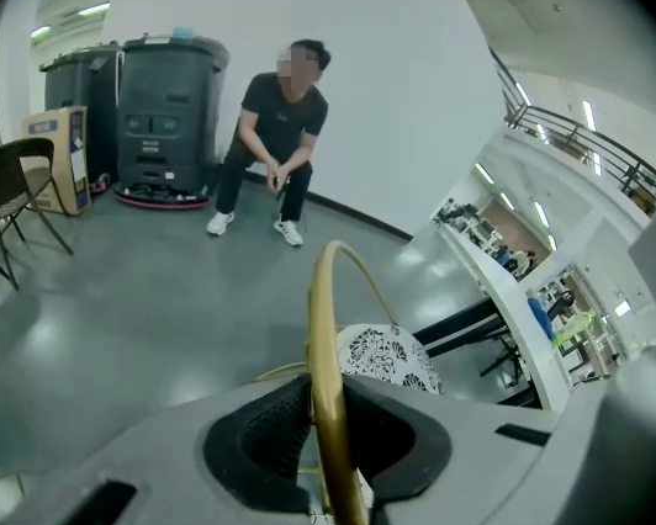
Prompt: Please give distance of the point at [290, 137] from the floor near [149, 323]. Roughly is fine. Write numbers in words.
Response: one thousand two hundred eighteen millimetres

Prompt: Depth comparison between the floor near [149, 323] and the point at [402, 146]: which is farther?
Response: the point at [402, 146]

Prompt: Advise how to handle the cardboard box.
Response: Support it from underneath with both hands.

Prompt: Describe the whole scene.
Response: A wide-angle view shows an indoor space with a shiny grey floor and white walls, with large dark machines and a cardboard box on the left. A person in dark clothes and white shoes sits or crouches by the wall. On the right there is a work area with people in the background and a railing above.

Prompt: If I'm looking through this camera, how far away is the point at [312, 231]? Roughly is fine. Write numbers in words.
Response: one thousand five hundred ninety-five millimetres

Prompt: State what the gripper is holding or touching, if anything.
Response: The gripper's black jaws are around a gold-coloured curved bar that looks like part of a chair frame.

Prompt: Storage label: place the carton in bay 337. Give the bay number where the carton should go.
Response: Bay 337

